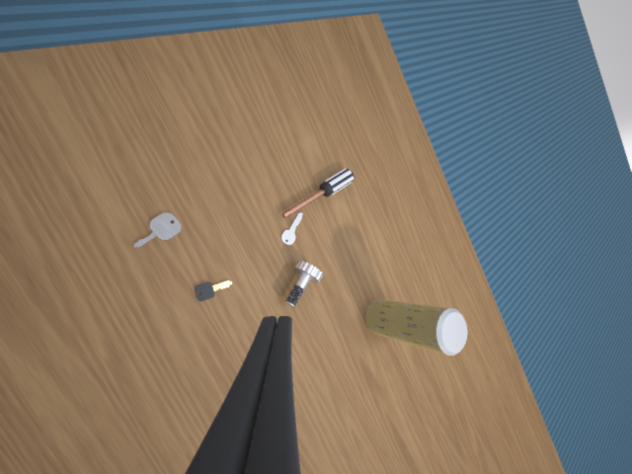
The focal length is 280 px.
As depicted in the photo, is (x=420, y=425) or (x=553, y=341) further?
(x=553, y=341)

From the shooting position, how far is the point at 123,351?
0.29 m

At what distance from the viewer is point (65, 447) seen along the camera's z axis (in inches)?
10.19

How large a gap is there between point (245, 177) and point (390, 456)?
0.46 meters

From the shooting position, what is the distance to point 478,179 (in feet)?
5.91

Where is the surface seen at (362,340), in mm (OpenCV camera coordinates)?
(70, 154, 426)

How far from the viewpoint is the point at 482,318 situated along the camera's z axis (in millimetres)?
568

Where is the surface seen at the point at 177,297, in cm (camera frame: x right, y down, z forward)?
(-15.3, 6.7, 31.4)

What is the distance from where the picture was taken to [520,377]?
1.999 feet

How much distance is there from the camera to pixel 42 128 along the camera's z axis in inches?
10.82

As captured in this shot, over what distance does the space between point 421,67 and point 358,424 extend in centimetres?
184.0

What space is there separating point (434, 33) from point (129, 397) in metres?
2.23

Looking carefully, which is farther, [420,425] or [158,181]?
[420,425]

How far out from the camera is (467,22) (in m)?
1.93

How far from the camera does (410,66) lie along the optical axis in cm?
160.0

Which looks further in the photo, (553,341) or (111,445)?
(553,341)

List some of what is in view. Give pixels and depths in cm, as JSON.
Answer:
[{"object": "screwdriver", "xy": [325, 190], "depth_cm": 40.1}, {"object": "bolt", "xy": [302, 280], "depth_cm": 36.0}, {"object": "key", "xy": [290, 232], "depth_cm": 38.5}, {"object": "can", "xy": [419, 325], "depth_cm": 34.0}]

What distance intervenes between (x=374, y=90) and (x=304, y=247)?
1.011 feet
